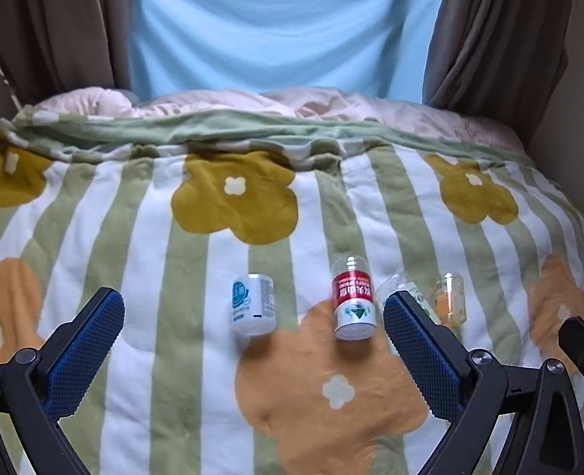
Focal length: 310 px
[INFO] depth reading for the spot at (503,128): 102.8 centimetres
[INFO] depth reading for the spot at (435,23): 80.6 centimetres
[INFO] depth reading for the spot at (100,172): 57.5 centimetres
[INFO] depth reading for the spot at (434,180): 68.2 centimetres
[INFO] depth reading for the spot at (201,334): 43.6 centimetres
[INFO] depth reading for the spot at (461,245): 58.4 centimetres
